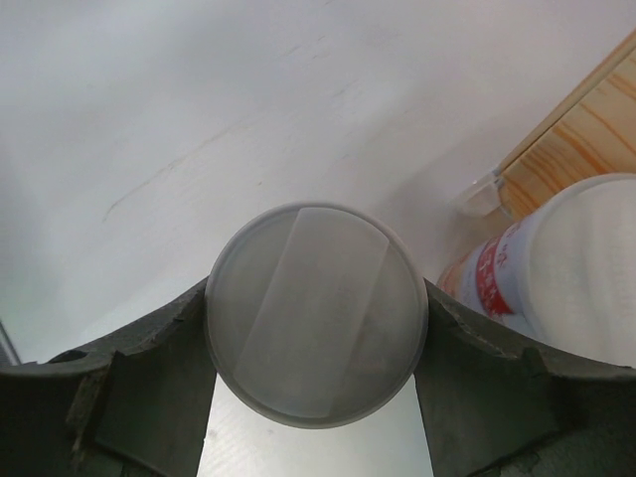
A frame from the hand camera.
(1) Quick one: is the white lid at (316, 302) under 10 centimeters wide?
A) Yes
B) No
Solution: A)
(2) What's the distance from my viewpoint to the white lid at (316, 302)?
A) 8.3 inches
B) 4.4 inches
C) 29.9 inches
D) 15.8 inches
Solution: B)
